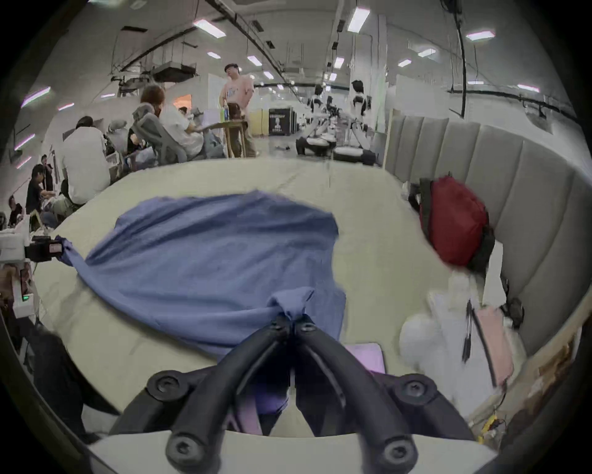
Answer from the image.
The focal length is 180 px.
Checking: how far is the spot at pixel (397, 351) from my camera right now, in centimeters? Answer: 17.3
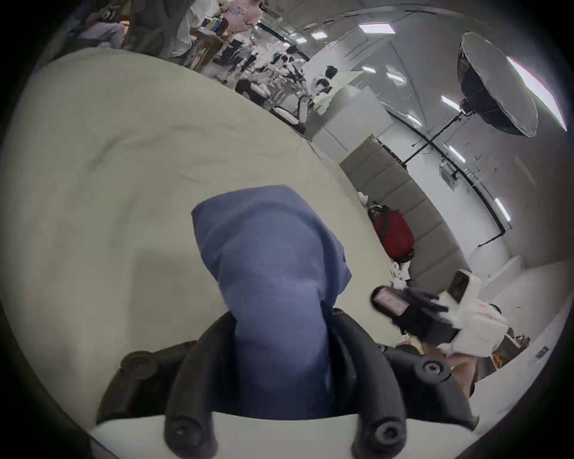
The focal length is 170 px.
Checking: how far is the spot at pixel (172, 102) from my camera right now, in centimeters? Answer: 25.8
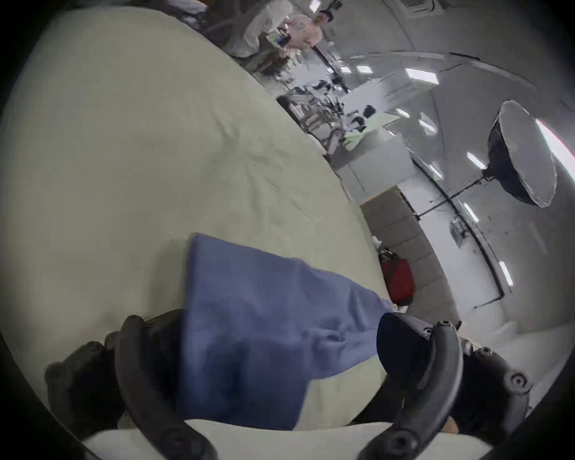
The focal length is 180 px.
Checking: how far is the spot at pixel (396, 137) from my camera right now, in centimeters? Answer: 260.0
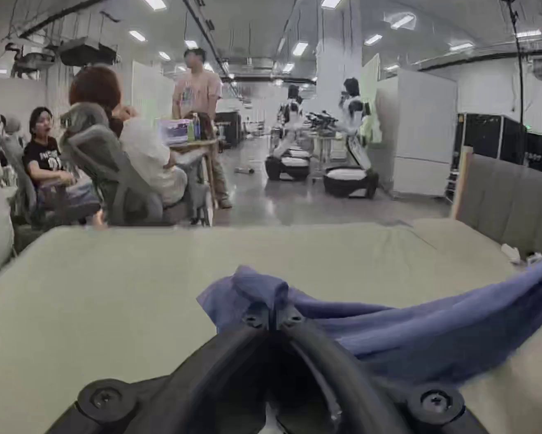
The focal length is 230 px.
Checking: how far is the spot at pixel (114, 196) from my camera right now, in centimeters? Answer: 90.3
